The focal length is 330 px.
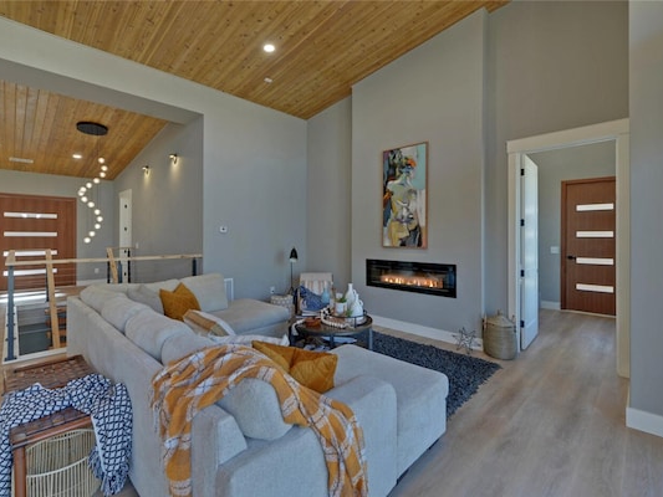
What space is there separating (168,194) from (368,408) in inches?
223

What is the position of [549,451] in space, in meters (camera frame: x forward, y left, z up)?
(2.07, -1.35, -1.26)

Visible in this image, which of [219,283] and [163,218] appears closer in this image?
[219,283]

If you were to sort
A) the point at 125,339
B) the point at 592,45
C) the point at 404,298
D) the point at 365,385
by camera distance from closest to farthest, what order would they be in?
the point at 365,385 → the point at 125,339 → the point at 592,45 → the point at 404,298

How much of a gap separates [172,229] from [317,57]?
3690 millimetres

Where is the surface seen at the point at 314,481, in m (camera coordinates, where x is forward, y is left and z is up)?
(1.20, 0.07, -0.85)

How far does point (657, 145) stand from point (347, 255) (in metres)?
3.91

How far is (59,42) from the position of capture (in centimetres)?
347

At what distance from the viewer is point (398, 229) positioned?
4608 mm

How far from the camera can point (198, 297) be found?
3770 mm

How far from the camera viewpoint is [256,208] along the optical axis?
5.45 metres

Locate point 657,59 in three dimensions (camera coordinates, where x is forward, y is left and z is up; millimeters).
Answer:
(2242, -2164, 1262)

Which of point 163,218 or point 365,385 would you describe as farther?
point 163,218

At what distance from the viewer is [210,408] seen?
3.73 feet

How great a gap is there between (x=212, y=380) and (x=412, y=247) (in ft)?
12.0

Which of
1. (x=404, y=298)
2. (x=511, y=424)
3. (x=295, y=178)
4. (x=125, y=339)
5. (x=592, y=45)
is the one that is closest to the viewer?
(x=125, y=339)

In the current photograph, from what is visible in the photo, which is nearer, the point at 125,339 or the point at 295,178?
the point at 125,339

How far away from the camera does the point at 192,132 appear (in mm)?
5116

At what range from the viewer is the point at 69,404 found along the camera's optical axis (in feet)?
5.15

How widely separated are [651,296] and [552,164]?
445 centimetres

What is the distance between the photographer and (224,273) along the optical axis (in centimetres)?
508

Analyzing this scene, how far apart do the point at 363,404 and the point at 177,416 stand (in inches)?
29.5

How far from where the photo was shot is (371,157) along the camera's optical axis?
16.2 ft
